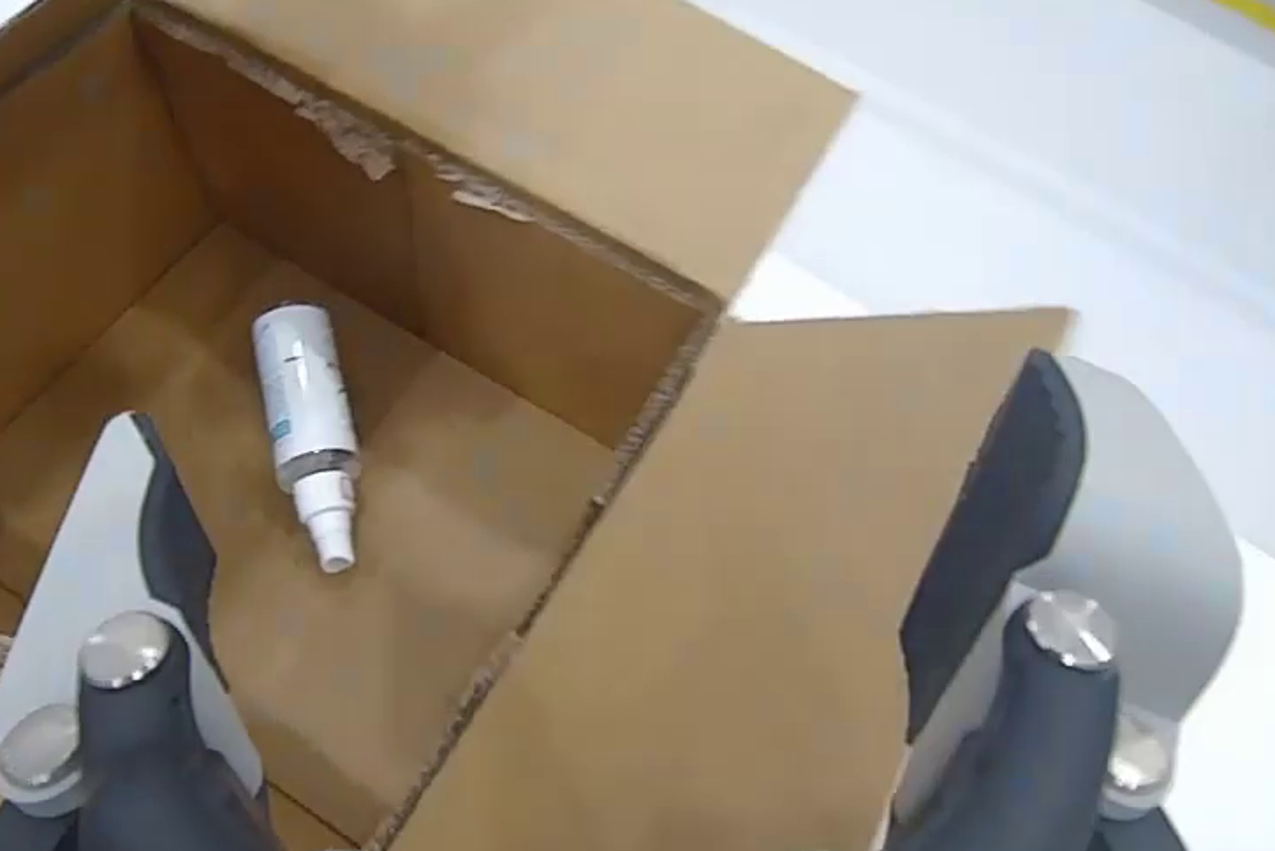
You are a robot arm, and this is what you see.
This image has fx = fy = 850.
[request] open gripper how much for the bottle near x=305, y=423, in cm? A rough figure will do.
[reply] 4
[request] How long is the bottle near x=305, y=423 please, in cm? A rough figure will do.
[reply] 13
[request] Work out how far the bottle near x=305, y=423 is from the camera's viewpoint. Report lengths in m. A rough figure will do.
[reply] 0.39
